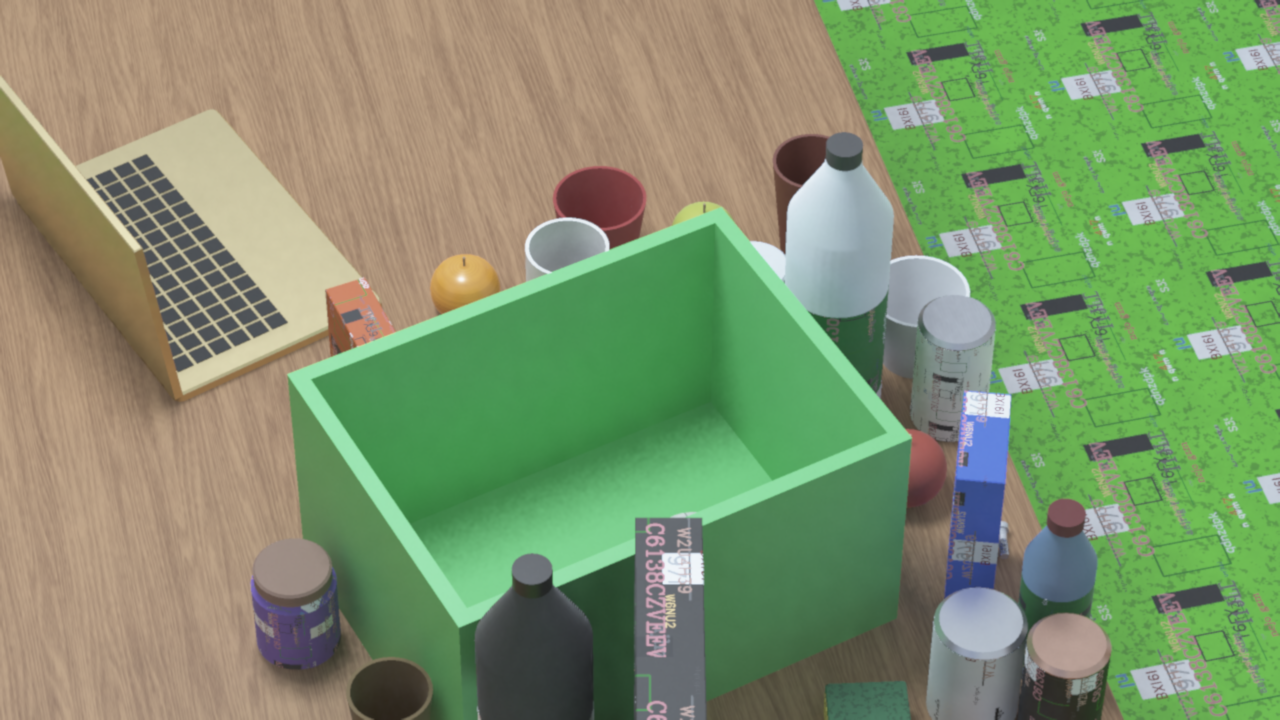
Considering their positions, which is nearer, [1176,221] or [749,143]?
[749,143]

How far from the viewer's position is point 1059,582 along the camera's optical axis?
292.8 cm

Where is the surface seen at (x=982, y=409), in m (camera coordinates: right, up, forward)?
(0.275, -0.040, 2.977)

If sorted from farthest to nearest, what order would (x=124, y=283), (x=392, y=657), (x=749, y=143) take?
(x=749, y=143) > (x=124, y=283) > (x=392, y=657)

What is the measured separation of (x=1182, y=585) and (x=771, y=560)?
1.170 m

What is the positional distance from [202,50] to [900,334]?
78.4 cm

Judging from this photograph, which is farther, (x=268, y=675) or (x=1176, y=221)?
(x=1176, y=221)

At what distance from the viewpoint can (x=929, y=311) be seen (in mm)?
3149

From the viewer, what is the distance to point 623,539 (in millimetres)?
3128

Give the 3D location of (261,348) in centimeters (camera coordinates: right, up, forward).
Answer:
(-33.4, 1.0, 326.9)

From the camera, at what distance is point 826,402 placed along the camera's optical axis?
300.6 cm

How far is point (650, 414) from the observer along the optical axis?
320.7 centimetres

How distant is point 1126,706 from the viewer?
387.5cm

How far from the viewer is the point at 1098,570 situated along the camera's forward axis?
4.004 meters

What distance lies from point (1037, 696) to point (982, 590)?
0.098 meters

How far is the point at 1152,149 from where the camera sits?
446.9 cm

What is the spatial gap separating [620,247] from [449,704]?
1.396ft
